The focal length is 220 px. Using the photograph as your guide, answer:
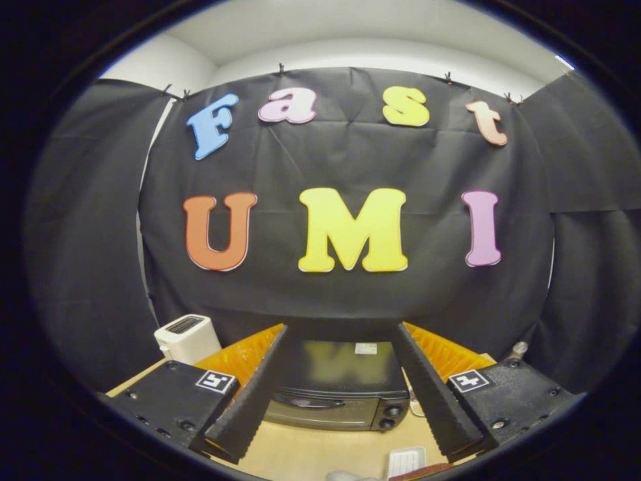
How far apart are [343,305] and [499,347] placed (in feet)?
2.47

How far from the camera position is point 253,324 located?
699mm

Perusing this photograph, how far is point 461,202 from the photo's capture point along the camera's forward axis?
2.038 ft

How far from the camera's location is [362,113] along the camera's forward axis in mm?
672

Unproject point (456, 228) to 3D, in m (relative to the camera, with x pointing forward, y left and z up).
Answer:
(0.622, -0.456, 0.051)

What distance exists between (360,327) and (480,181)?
2.427ft

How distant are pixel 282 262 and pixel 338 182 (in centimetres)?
36.1

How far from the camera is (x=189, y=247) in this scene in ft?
2.41

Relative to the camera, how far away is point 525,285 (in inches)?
20.97

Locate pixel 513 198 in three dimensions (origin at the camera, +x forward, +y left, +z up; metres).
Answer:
(0.552, -0.728, 0.193)

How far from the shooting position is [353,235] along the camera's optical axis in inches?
27.25

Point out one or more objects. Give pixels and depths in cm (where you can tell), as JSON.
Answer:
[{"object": "wooden table", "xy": [312, 454]}, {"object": "white slot toaster", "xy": [186, 337], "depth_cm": 47.5}, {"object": "black toaster oven", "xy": [339, 388], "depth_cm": 31.0}]

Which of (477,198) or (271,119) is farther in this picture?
(271,119)

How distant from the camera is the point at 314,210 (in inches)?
28.02

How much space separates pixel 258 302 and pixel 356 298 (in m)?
0.34

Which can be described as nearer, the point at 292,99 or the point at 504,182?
the point at 504,182

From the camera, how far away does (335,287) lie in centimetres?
68.7
